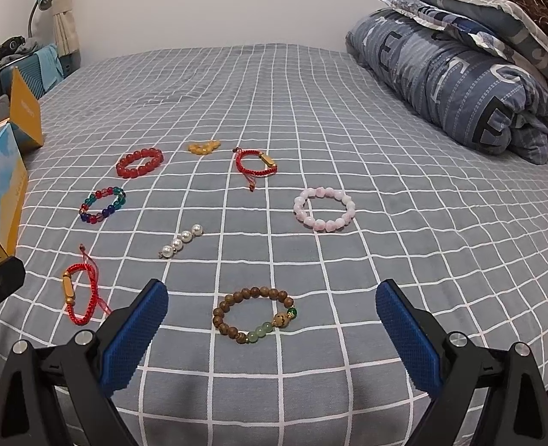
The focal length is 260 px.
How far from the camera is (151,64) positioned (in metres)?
0.87

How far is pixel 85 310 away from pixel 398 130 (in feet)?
2.04

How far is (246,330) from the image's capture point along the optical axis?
19.0 centimetres

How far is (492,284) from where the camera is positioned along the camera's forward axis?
0.703 feet

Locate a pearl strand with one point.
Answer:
[181,241]

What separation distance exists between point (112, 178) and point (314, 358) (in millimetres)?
351

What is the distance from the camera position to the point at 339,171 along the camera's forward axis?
1.184 ft

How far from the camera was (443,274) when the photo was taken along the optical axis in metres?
0.23

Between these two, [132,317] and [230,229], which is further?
[230,229]

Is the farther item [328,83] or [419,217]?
[328,83]

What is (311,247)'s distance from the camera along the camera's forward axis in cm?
26.2

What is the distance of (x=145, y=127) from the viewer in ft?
1.56

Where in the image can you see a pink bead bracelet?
(324, 209)

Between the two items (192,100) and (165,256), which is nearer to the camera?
(165,256)

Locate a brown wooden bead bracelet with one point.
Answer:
(255, 320)

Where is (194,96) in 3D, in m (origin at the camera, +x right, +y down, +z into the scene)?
(-0.216, -0.339, 0.633)

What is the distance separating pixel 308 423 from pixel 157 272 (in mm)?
178

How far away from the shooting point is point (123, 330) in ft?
0.24

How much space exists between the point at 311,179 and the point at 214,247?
164 millimetres

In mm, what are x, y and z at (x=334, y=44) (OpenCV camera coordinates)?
(287, -836, 1015)
